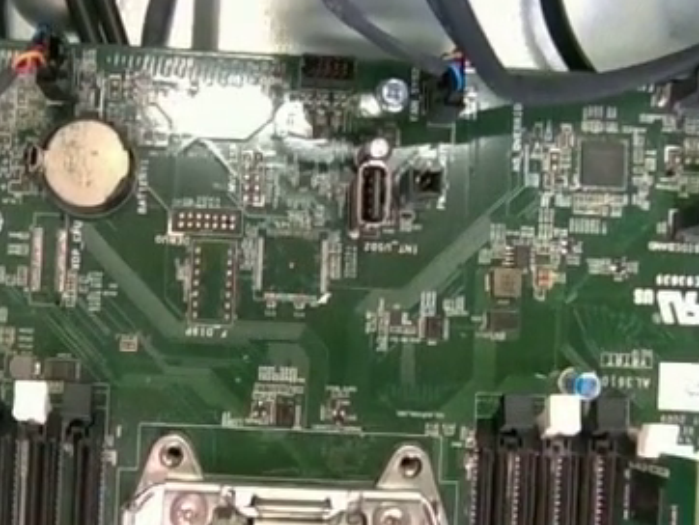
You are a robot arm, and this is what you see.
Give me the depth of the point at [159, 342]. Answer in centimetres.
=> 18 centimetres
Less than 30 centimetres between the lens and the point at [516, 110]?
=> Yes
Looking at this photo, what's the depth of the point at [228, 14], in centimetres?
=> 20 centimetres
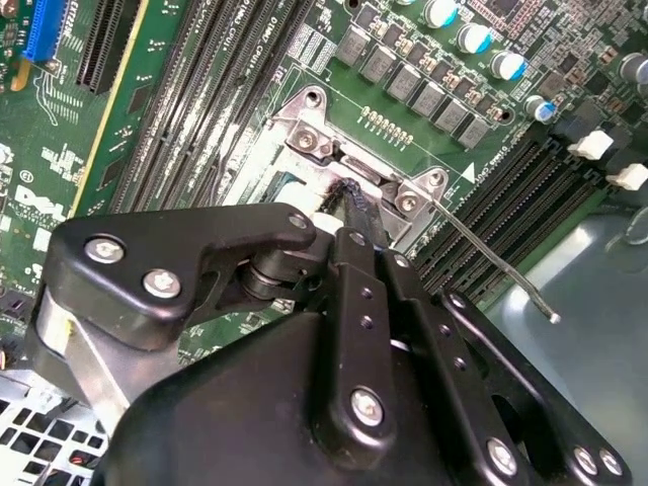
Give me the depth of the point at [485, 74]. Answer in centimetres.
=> 14 centimetres
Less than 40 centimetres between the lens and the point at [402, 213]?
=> Yes
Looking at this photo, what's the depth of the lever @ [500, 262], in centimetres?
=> 11 centimetres
